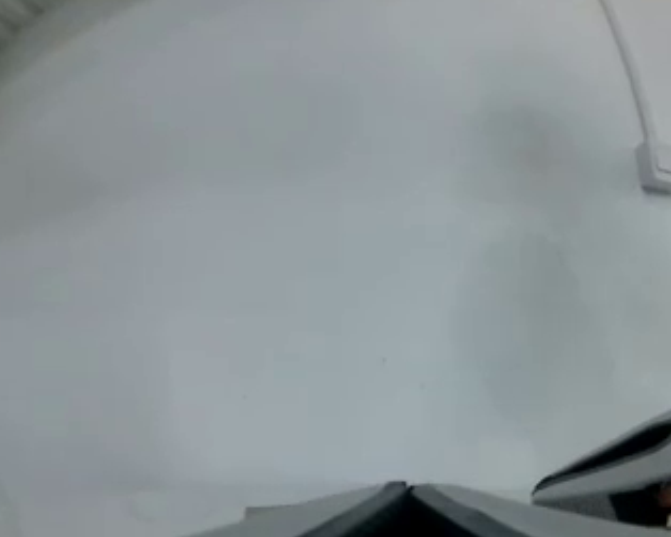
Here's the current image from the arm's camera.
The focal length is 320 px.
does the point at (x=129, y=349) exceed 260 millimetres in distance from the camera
Yes.

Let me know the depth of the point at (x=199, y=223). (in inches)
24 inches.

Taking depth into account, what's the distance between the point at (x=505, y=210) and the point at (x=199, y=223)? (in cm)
53 centimetres.

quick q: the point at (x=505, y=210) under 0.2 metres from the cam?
No.

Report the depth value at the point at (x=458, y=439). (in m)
0.42 metres.

